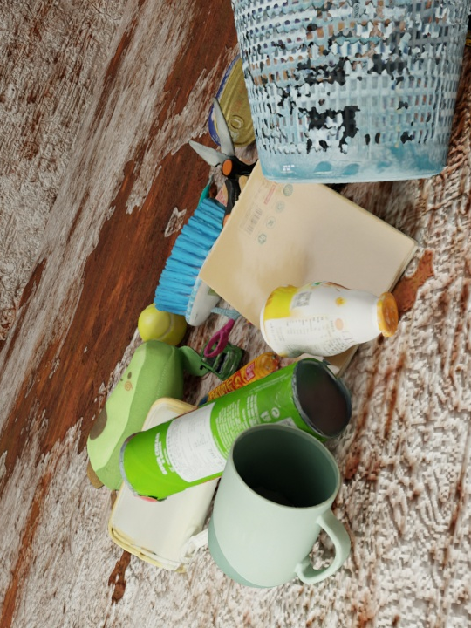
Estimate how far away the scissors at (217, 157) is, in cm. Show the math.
Opposite edges: (214, 98), (223, 222)
Real span parallel to the image plane ≈ 14.5 cm
Apparent span = √((223 − 214)² + (222 − 98)²) = 124 px
Focal length ≈ 800 px
Depth = focal length × real span ÷ apparent span = 800 × 14.5 ÷ 124 = 93.5 cm
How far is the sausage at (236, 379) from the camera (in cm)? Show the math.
Opposite edges: (197, 405), (280, 359)
Real span parallel to the image plane ≈ 10.1 cm
Apparent span = √((280 − 197)² + (405 − 359)²) = 95 px
Depth = focal length × real span ÷ apparent span = 800 × 10.1 ÷ 95 = 85.1 cm
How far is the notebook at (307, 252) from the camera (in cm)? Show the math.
Opposite edges: (239, 195), (392, 288)
Real span parallel to the image plane ≈ 16.4 cm
Apparent span = √((392 − 239)² + (288 − 195)²) = 179 px
Depth = focal length × real span ÷ apparent span = 800 × 16.4 ÷ 179 = 73.3 cm
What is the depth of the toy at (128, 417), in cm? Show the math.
Opposite edges: (192, 349), (92, 485)
Real span parallel to the image plane ≈ 21.0 cm
Apparent span = √((192 − 92)² + (485 − 349)²) = 169 px
Depth = focal length × real span ÷ apparent span = 800 × 21.0 ÷ 169 = 99.4 cm
